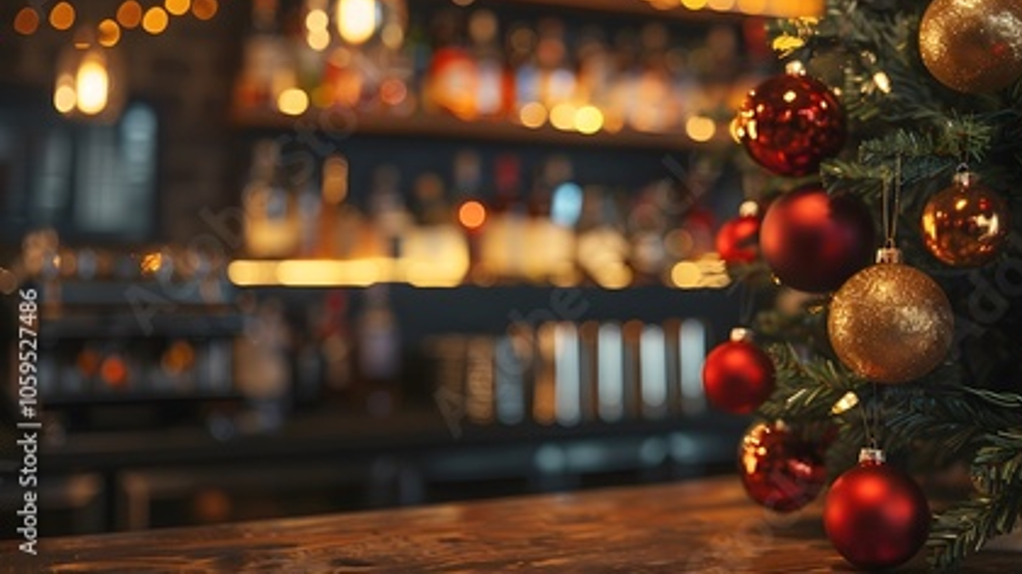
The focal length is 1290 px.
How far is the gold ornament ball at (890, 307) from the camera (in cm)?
72.9
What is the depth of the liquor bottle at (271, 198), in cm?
251.6
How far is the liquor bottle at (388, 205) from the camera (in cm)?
264.1
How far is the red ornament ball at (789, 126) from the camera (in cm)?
83.3
